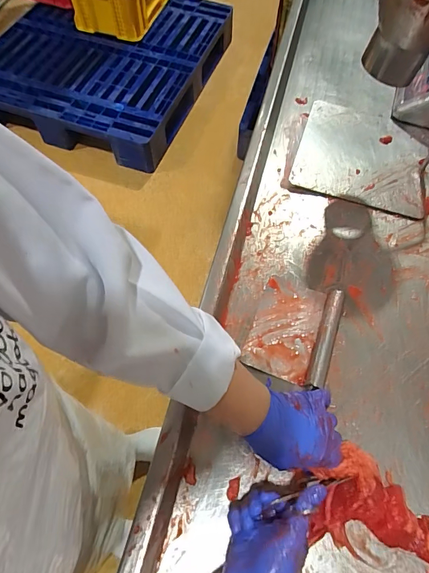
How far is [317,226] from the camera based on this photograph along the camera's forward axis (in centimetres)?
64.0

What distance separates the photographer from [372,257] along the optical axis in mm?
608

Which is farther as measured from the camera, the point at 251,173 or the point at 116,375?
the point at 251,173

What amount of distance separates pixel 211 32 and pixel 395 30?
180.7 cm

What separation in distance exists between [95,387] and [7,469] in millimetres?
1238

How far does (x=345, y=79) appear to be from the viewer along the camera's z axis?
0.833m

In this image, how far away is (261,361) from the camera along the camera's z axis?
52.6cm

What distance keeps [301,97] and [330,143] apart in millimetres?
153

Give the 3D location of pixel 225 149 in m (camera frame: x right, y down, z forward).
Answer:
(0.056, -0.662, 1.819)

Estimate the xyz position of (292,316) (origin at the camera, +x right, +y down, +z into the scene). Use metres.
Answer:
(0.119, 0.045, 0.560)

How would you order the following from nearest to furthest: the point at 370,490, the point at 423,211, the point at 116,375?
the point at 116,375, the point at 370,490, the point at 423,211

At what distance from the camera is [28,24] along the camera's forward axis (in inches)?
84.98

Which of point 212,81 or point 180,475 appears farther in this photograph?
point 212,81

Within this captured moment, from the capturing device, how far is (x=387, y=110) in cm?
76.7

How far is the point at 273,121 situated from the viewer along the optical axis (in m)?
0.759

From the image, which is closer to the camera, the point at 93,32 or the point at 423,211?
the point at 423,211

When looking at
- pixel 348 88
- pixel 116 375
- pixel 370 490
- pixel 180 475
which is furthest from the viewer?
pixel 348 88

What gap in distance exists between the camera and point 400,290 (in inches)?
22.75

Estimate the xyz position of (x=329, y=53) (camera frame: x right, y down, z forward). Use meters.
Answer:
(0.272, -0.550, 0.876)

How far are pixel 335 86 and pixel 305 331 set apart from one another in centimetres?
59.4

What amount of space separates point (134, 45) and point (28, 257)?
2.057 metres

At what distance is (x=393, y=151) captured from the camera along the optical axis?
723 mm

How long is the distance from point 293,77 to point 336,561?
888mm
